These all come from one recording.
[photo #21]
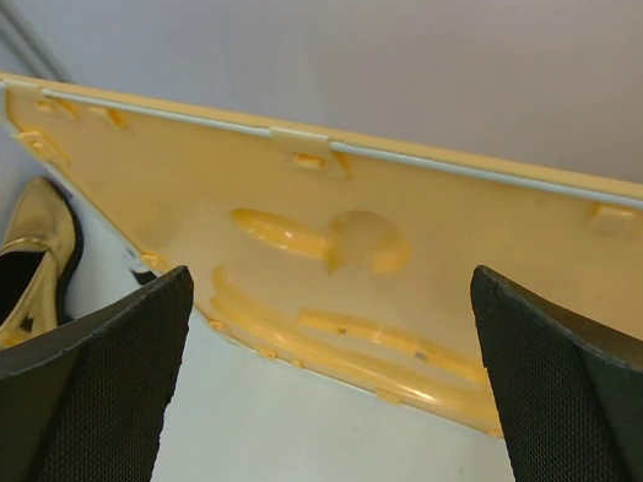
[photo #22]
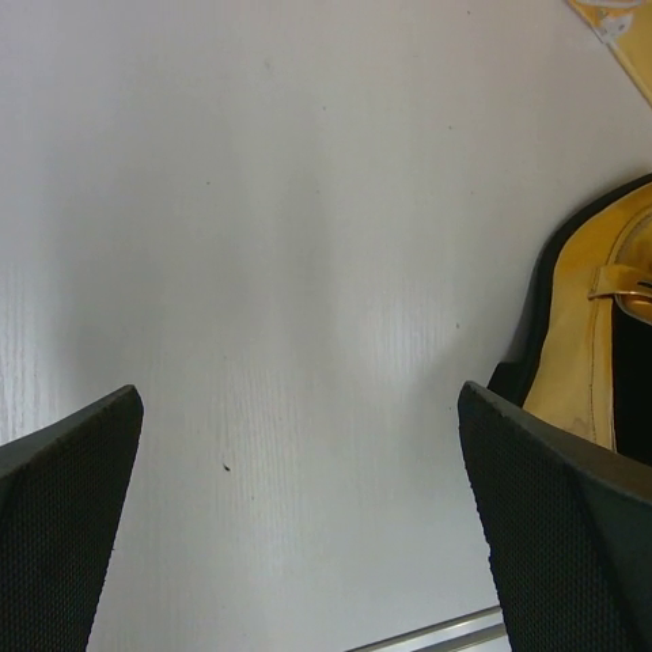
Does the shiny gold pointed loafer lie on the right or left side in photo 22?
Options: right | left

right

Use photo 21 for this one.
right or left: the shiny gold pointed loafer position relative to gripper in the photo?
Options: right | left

left

